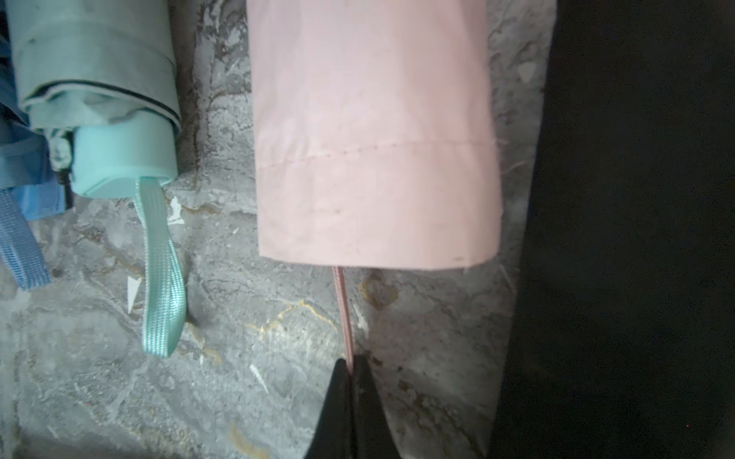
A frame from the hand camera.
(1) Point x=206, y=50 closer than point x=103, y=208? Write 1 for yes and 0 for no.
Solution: 1
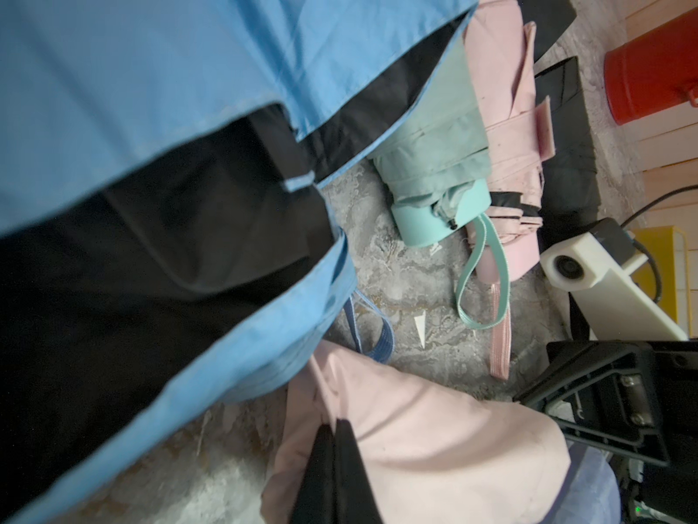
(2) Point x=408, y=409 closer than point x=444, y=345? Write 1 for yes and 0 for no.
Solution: 1
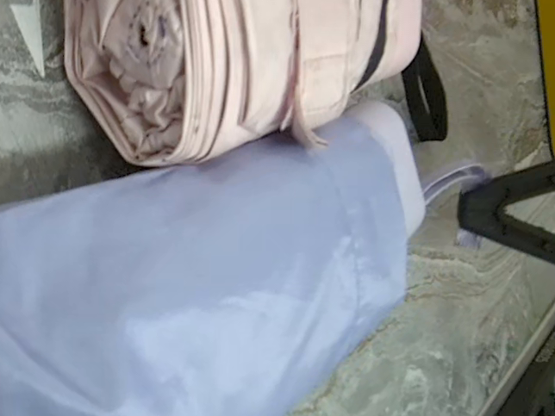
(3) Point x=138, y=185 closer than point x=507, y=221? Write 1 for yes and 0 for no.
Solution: 1
